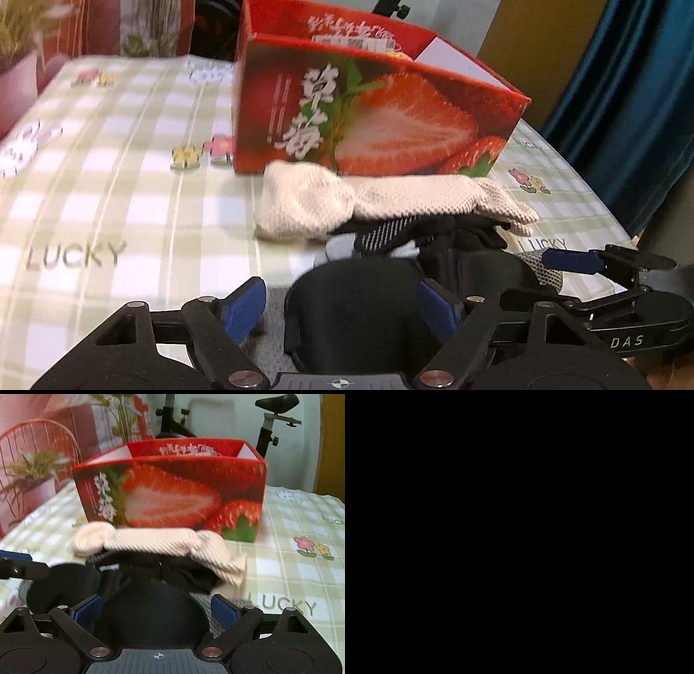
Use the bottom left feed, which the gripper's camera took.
<question>In this picture, how far from the camera is the spot at (x=138, y=506)?</question>
<answer>Approx. 12 inches</answer>
<question>In this picture, how far from the camera is the spot at (x=39, y=447)?</question>
<answer>Approx. 20 inches</answer>
<question>In this picture, how far from the camera is the exercise bike located at (x=271, y=422)?</question>
<answer>Approx. 29 inches</answer>
